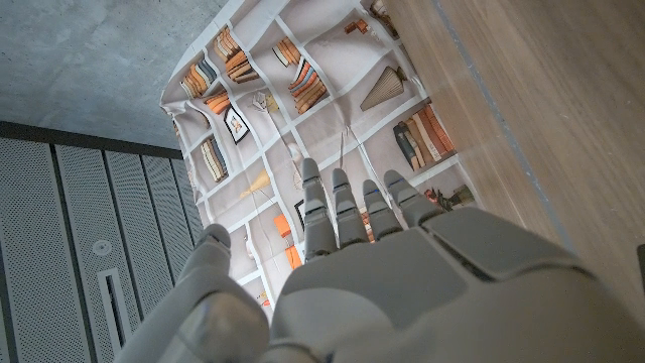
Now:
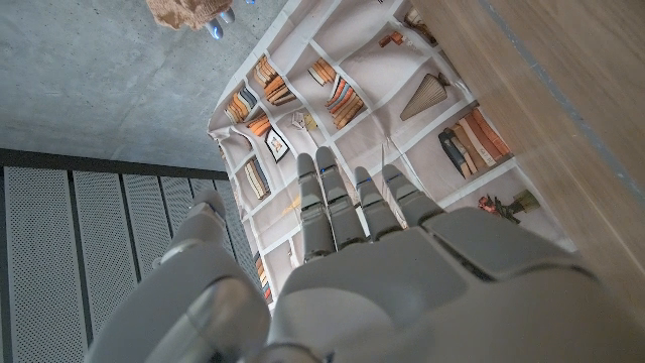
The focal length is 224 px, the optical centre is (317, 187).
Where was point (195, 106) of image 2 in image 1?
[146, 74]
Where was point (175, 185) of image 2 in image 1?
[124, 161]
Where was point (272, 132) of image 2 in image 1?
[231, 111]
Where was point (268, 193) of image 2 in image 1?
[225, 175]
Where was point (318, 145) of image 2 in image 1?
[279, 129]
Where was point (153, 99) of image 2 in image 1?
[93, 60]
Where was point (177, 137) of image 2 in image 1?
[126, 108]
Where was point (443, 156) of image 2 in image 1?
[397, 149]
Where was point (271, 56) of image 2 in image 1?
[234, 29]
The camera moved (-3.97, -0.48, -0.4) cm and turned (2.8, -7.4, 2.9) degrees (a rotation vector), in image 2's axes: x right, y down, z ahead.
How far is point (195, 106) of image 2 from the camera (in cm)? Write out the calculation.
Match in image 1: (146, 74)
Lens distortion: small, but non-square pixels can throw off triangulation
Depth ≈ 120.1 cm
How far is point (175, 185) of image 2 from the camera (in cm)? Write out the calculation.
Match in image 1: (124, 161)
Lens distortion: small
Without the rotation = (124, 161) rotated by (-2.8, 7.4, -2.9) degrees = (169, 182)
Parallax in x = 169 - 175 = -6 px, too small to triangulate
Depth ≈ 152.0 cm
